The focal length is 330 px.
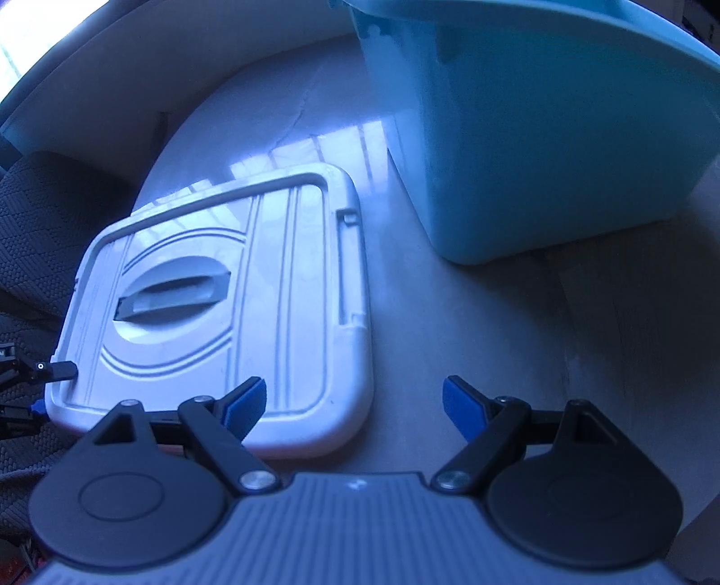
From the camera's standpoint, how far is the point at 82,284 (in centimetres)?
26.9

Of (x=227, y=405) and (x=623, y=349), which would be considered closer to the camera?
(x=227, y=405)

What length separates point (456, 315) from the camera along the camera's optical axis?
0.201m

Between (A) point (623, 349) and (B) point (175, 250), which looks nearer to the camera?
(A) point (623, 349)

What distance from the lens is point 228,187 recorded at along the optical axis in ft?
0.896

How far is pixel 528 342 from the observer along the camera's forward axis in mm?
183

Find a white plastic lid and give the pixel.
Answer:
[225, 297]

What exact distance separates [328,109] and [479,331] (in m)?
0.313

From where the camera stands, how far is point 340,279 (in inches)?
8.27

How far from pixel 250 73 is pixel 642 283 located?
2.138 feet

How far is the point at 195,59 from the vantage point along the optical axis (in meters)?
0.483

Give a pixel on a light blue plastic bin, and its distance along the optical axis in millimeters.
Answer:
(540, 135), 114 millimeters

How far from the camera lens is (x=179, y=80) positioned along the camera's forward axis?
51.0cm

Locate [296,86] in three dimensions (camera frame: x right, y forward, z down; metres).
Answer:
(-0.088, 0.411, -0.313)

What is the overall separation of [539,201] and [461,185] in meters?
0.049

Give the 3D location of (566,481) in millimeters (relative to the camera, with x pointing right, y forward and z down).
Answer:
(41, 49, 35)

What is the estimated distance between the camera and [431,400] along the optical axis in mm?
179

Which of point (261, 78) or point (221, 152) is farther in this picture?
point (261, 78)

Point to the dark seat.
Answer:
[41, 225]

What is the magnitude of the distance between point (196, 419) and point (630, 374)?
231mm
